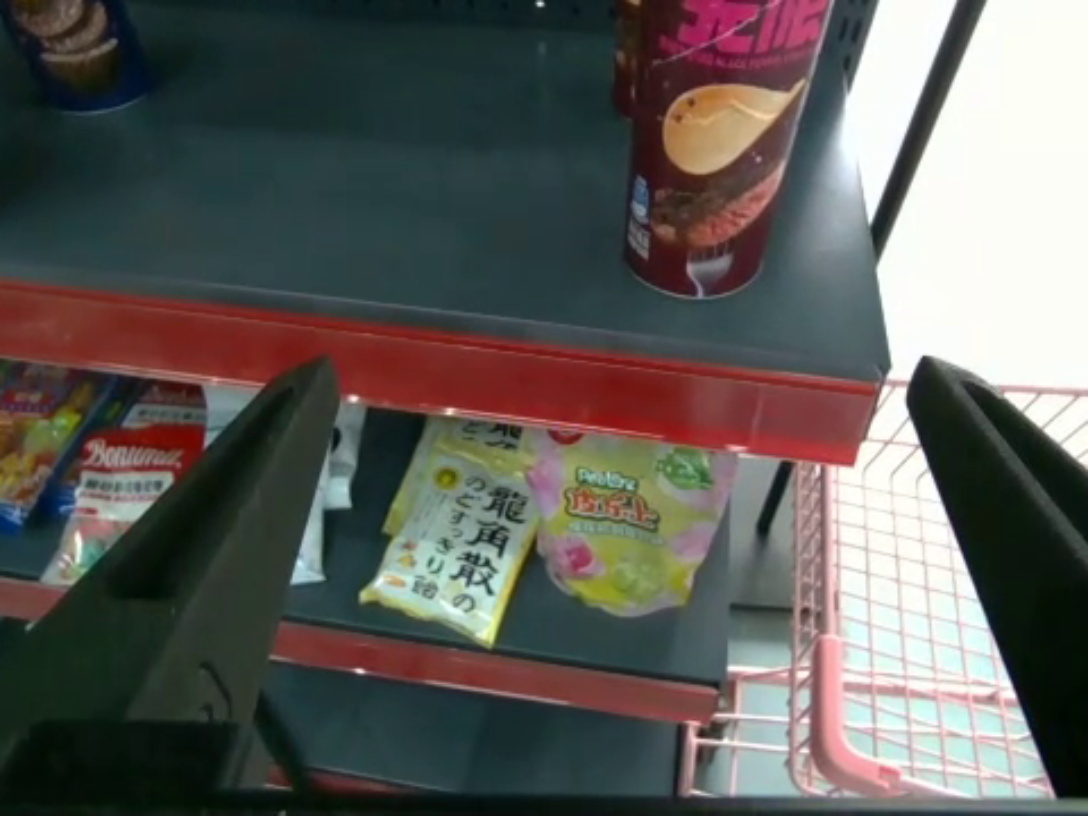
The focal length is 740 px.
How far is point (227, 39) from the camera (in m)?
0.508
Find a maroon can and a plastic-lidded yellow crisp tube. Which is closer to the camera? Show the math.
Maroon can: at (728, 48), depth ~ 24.8 cm
Plastic-lidded yellow crisp tube: at (633, 495), depth ~ 58.2 cm
Comparison: 24.8 < 58.2
Closer to the camera: maroon can
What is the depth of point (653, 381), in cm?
32.0
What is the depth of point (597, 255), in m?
0.355
